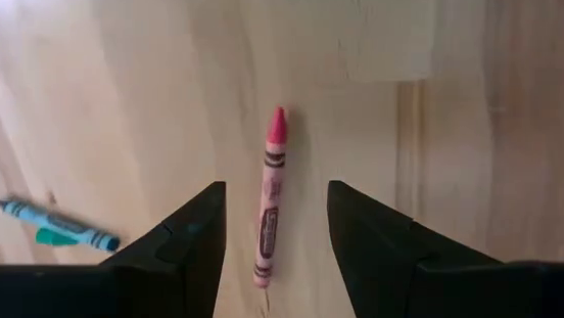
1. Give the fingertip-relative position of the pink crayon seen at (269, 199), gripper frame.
Left 0.2 cm, then down 1.9 cm, then forward 3.1 cm.
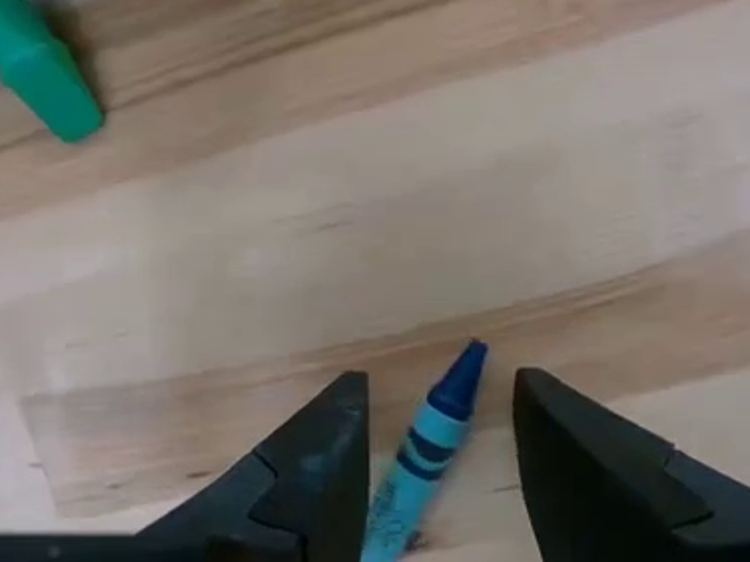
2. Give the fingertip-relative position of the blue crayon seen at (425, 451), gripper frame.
Left 0.4 cm, then down 0.4 cm, then back 0.8 cm.
